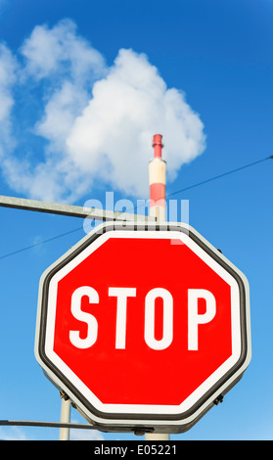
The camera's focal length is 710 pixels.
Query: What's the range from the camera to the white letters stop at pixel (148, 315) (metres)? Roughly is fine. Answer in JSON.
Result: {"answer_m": 3.0}
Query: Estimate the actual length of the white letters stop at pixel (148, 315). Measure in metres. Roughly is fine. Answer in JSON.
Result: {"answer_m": 0.6}
